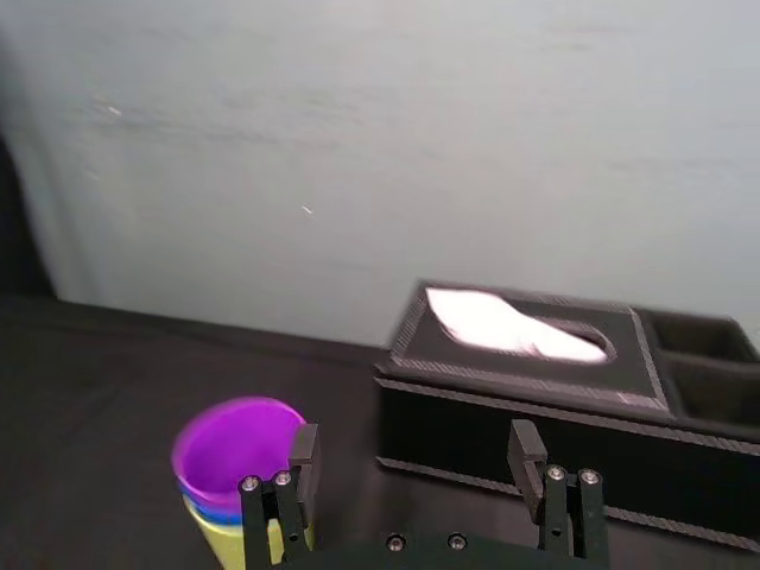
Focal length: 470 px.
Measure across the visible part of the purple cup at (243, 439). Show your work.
Real size ≈ 6.2 cm
Edges: (184, 493), (284, 403)
Apparent size = √((284 − 184)² + (493 − 403)²) = 135 px
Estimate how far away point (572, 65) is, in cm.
53.0
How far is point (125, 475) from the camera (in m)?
0.341
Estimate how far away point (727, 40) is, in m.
0.483
